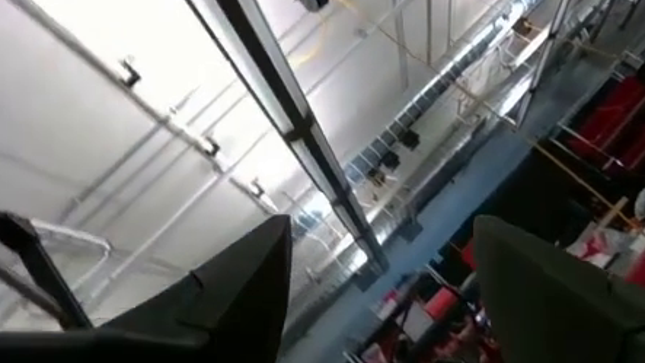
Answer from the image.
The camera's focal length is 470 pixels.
Camera-to-spot at pixel (565,280) range?
Answer:
0.07 m
Depth reading at the spot at pixel (373,330)?
Answer:
4.69 m
closest to cam between the spot at pixel (111,225) and the spot at pixel (204,64)?
Answer:
the spot at pixel (204,64)
